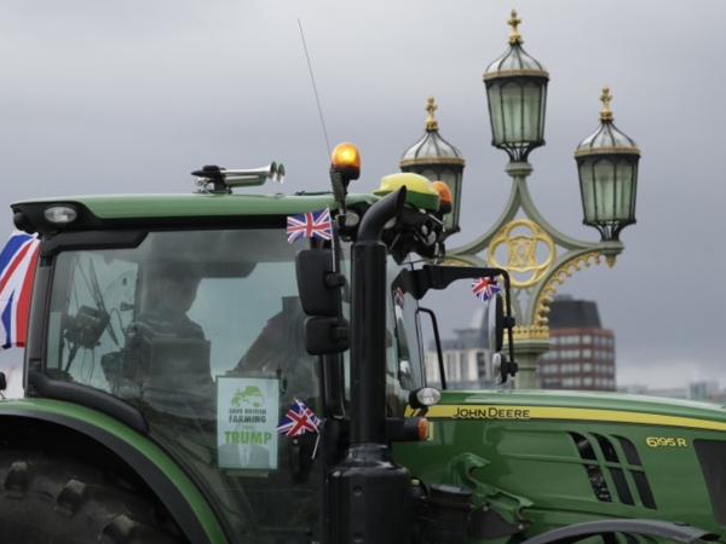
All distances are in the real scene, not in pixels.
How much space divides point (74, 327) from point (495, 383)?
9.84 feet

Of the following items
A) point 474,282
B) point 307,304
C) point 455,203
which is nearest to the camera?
point 307,304

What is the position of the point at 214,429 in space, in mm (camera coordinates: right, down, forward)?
(-691, 736, 8843)

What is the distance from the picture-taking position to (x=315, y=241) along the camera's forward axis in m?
8.80

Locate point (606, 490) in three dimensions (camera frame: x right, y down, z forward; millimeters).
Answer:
(1174, 1051, 9135)

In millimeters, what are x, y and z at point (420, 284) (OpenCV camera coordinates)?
(303, 67, 10000)

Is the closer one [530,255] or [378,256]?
[378,256]

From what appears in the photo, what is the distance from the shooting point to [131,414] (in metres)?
8.87

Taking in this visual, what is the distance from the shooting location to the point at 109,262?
911 centimetres

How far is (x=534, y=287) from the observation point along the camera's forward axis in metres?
18.7

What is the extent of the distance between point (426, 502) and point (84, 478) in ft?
5.27

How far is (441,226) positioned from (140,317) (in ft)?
5.51

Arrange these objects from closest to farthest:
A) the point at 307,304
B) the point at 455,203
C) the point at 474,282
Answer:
the point at 307,304
the point at 474,282
the point at 455,203

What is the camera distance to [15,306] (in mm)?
11169

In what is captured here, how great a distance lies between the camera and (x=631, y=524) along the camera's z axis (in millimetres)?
8635

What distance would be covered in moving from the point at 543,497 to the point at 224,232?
199 centimetres

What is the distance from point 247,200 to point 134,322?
2.60ft

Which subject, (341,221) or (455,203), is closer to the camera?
(341,221)

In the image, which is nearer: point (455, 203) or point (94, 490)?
point (94, 490)

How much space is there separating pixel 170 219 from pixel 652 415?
252cm

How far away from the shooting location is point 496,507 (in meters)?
9.10

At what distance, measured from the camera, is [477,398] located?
941 centimetres

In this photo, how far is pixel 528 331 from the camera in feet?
61.0
